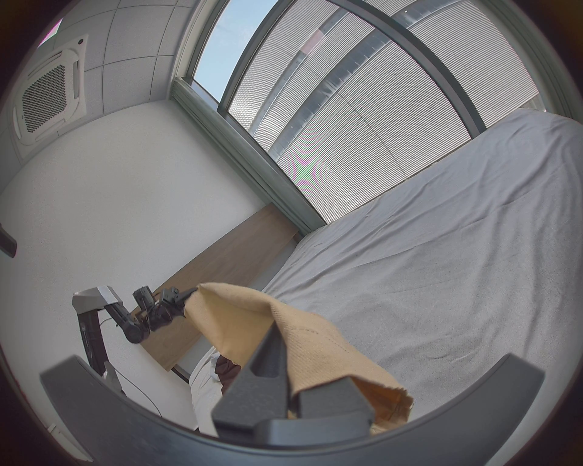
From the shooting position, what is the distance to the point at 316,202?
4.702ft

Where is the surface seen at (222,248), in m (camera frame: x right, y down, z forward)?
(-0.497, 0.110, 1.093)

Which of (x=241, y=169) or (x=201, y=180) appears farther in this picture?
(x=241, y=169)

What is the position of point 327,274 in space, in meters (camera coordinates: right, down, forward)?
(0.153, 0.172, 0.644)

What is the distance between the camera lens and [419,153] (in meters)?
0.794

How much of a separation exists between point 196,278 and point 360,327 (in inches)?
38.44

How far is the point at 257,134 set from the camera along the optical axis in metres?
1.369

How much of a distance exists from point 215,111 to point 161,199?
1.014m

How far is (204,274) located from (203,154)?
3.902ft

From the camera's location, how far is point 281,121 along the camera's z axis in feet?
3.863

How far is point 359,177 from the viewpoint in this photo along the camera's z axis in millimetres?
1111

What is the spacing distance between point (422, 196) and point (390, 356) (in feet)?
2.086

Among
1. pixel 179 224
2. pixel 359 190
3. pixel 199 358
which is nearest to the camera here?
pixel 199 358

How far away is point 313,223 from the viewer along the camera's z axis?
1.425m

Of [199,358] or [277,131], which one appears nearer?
[199,358]

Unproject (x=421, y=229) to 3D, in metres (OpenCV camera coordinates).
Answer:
(0.412, -0.011, 0.409)

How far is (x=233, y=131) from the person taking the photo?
1269 millimetres

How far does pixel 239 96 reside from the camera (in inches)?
47.84

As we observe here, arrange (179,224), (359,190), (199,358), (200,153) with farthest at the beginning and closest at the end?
(200,153) > (359,190) > (179,224) > (199,358)

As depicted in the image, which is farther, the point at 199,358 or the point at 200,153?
the point at 200,153

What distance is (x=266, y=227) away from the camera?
4.517ft

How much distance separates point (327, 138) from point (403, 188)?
67.4 cm

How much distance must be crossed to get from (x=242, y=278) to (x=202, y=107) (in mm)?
1709
